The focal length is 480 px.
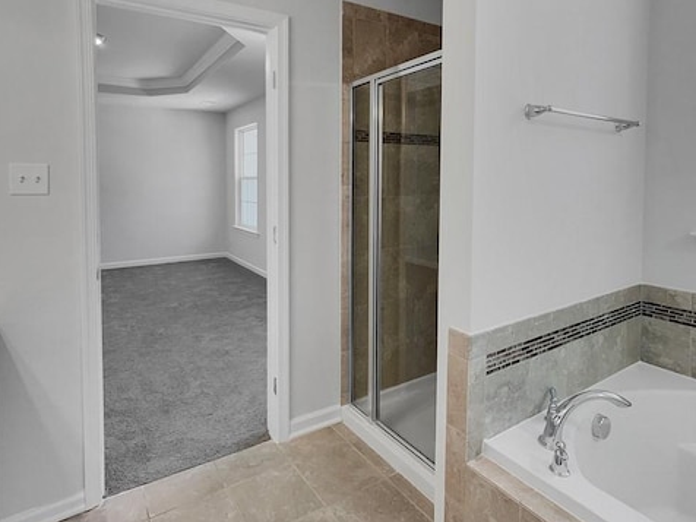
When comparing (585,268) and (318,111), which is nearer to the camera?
(585,268)

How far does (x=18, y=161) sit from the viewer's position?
5.63ft

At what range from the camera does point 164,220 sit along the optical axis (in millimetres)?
7553

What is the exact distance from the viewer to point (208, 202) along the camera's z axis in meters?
7.88

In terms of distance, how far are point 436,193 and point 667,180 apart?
3.21 feet

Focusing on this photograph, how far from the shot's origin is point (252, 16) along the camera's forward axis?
2.20 m

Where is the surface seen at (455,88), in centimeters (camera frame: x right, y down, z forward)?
(32, -52, 147)

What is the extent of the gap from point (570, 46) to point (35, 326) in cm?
219

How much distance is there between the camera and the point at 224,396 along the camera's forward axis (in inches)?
116

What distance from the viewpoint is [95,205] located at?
1883 mm

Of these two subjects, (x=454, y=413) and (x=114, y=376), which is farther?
(x=114, y=376)

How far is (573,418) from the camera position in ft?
5.41

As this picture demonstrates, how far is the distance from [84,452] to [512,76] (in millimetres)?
2111

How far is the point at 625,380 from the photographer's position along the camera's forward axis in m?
1.99

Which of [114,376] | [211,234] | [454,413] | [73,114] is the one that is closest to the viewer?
[454,413]

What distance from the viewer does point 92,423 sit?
1930 millimetres

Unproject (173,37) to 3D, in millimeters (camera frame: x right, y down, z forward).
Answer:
(-1584, -2021, 4433)

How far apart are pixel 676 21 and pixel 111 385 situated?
3536 mm

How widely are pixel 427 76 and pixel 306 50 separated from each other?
1.99 ft

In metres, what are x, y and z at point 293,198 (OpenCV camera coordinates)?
(-0.27, -0.31, 2.41)

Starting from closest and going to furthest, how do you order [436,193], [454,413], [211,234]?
[454,413], [436,193], [211,234]

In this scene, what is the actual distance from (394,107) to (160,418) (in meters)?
2.11

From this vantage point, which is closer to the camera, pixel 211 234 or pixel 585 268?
pixel 585 268
